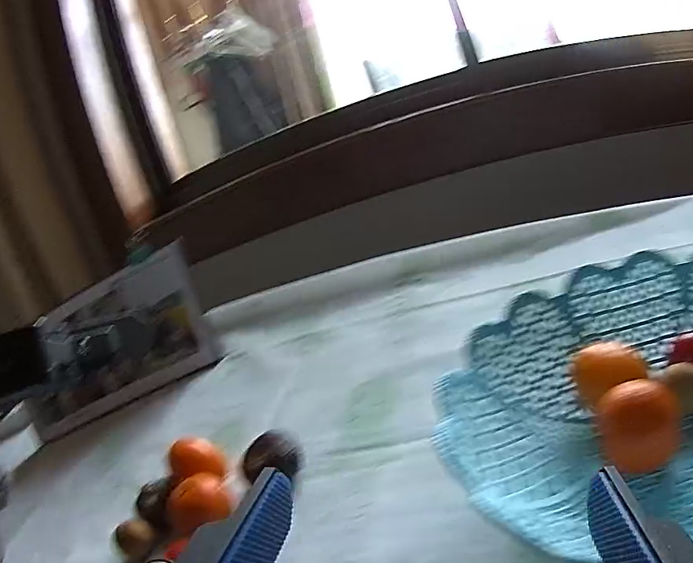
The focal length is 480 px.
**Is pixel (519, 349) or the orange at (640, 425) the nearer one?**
The orange at (640, 425).

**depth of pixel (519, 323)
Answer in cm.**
About 24.2 cm from the camera.

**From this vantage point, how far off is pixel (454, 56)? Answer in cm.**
Close to 83.4 cm.

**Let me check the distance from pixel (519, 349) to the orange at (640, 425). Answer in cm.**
Straight line: 8.4 cm.

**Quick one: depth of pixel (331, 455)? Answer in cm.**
Around 28.2 cm.

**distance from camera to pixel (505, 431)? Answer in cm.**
19.4 cm, roughly.

